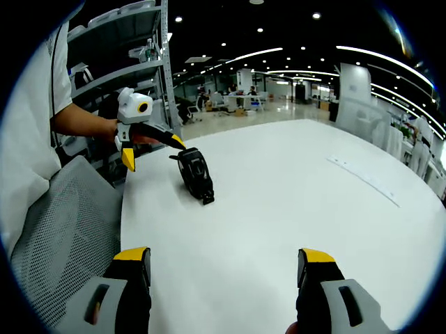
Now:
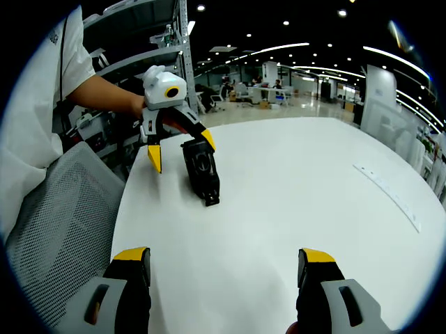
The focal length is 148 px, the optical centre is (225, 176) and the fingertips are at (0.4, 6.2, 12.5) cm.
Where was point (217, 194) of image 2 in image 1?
[212, 194]
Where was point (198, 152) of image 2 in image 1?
[193, 159]
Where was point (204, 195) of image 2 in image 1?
[201, 195]
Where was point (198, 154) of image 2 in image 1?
[194, 160]
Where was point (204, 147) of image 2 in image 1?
[197, 154]
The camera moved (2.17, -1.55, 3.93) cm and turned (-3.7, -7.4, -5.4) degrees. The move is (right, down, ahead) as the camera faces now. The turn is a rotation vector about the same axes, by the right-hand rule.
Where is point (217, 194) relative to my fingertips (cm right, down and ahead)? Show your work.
In image 1: (212, 194)
Lens distortion: small
With the camera's turn undone = (212, 194) rotated by (3.7, 7.4, 5.4) degrees = (230, 184)
Shift in x = 230 − 217 = 13 px
Pixels from centre = 230 − 225 = 5 px
Depth = (focal length × move right − pixels from centre × move ahead) / shift = (148 × 2.17 − 5 × 3.93) / 13 = (321.16 − 19.65) / 13 = 301.51 / 13 = 23.2 cm
Right of the camera = (x − centre x) × depth / focal length = (217 − 225) × 23.2 / 148 = -1.3 cm
Down from the camera = (y − centre y) × depth / focal length = (194 − 176) × 23.2 / 148 = 2.8 cm
Offset = (right, down, depth) − fingertips = (-1.3, 2.8, 23.2) − (0.4, 6.2, 12.5) = (-1.7, -3.4, 10.7) cm
Between the fingers? no
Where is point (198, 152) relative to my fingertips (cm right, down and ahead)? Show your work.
In image 1: (193, 159)
Lens distortion: small
With the camera's turn undone = (193, 159) rotated by (3.7, 7.4, 5.4) degrees = (214, 148)
Shift in x = 214 − 198 = 16 px
Pixels from centre = 214 − 225 = -11 px
Depth = (focal length × move right − pixels from centre × move ahead) / shift = (148 × 2.17 − (-11) × 3.93) / 16 = (321.16 − (-43.23)) / 16 = 364.39 / 16 = 22.8 cm
Right of the camera = (x − centre x) × depth / focal length = (198 − 225) × 22.8 / 148 = -4.2 cm
Down from the camera = (y − centre y) × depth / focal length = (152 − 176) × 22.8 / 148 = -3.7 cm
Offset = (right, down, depth) − fingertips = (-4.2, -3.7, 22.8) − (0.4, 6.2, 12.5) = (-4.6, -9.9, 10.3) cm
Between the fingers? no
